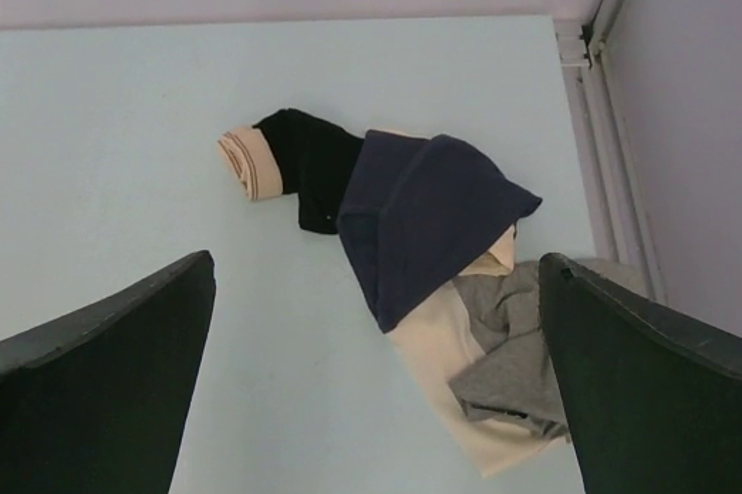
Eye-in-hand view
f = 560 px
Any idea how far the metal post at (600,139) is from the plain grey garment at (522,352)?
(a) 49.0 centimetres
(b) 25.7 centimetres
b
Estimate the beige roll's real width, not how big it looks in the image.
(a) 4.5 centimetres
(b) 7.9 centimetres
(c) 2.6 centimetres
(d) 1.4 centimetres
a
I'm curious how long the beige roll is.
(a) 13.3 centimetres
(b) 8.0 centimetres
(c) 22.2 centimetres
b
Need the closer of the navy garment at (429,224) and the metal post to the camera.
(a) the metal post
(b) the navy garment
b
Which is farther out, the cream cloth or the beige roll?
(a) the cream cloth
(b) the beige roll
b
